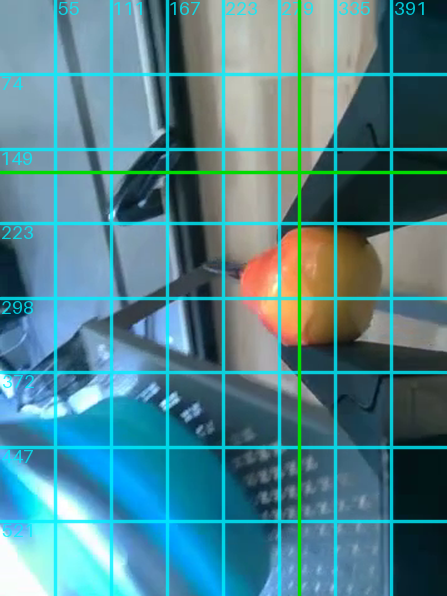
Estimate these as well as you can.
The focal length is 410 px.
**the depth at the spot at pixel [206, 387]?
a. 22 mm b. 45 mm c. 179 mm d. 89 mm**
c

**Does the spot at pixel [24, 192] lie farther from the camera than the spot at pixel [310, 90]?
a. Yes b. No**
a

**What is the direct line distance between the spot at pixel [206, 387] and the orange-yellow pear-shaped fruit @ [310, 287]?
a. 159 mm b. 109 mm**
b

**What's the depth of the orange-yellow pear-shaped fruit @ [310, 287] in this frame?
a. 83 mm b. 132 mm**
a

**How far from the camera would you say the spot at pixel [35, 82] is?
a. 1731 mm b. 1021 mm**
a

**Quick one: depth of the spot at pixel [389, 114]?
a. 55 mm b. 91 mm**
a

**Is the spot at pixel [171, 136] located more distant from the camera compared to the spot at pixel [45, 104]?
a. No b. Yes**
a

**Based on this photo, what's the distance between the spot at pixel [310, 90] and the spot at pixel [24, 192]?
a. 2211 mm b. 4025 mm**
a

